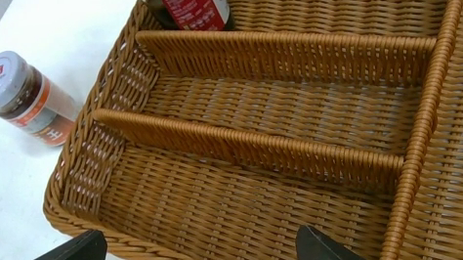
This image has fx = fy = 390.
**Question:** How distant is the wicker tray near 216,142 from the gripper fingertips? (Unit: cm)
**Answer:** 14.9 cm

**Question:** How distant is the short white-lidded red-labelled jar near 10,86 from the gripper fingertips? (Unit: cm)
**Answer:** 30.1 cm

